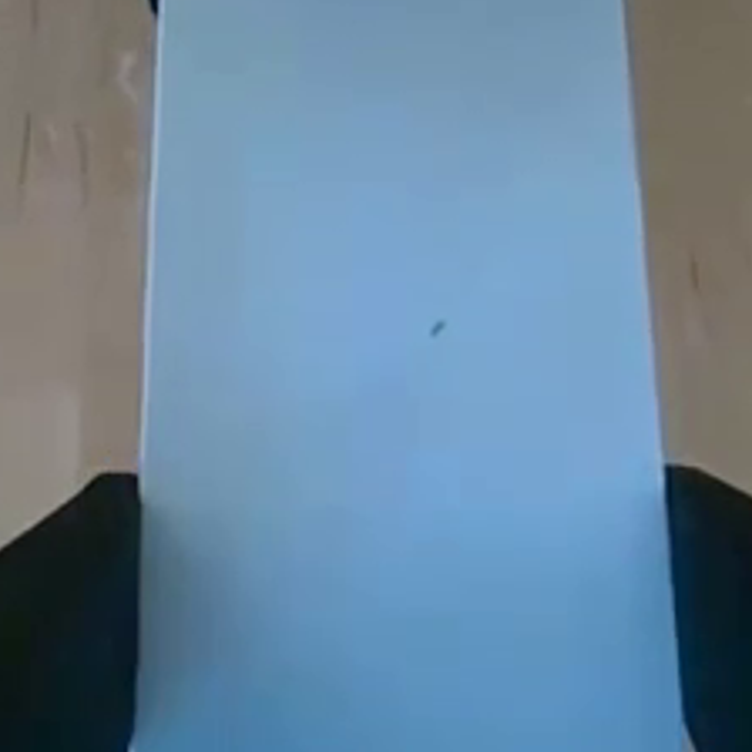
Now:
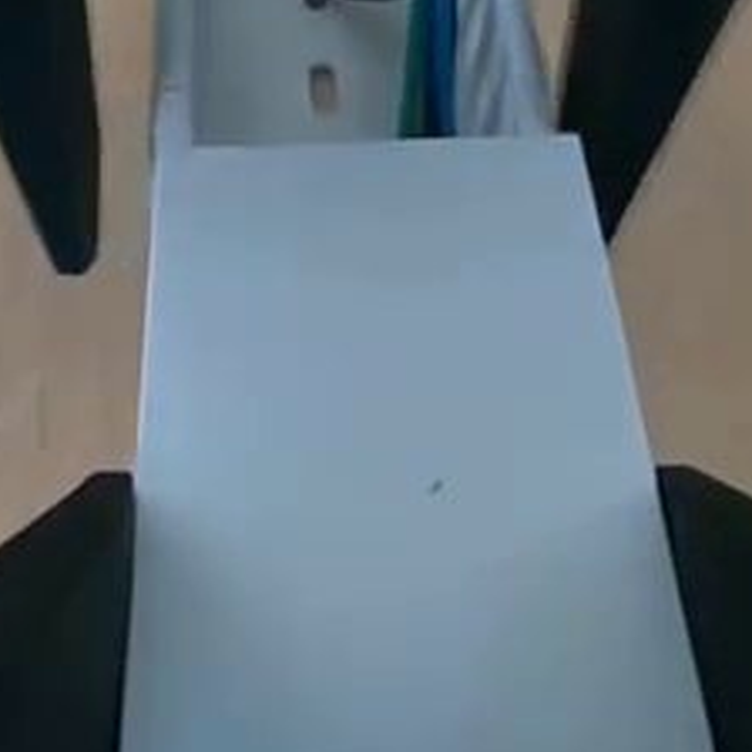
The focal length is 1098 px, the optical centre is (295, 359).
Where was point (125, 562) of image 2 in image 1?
on the gripper
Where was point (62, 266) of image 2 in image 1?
moved
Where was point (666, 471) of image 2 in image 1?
on the gripper
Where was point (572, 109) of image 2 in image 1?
moved
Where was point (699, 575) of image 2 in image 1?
on the gripper
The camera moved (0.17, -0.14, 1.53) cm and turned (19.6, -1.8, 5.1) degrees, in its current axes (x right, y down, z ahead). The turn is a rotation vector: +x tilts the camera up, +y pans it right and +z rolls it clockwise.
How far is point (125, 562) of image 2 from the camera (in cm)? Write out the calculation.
Match in image 1: it moves with the camera, so can't triangulate
Depth by eye ~ 9.7 cm
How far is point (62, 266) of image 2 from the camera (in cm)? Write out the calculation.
Match in image 1: it moved, so can't triangulate
Depth by eye ~ 14.0 cm
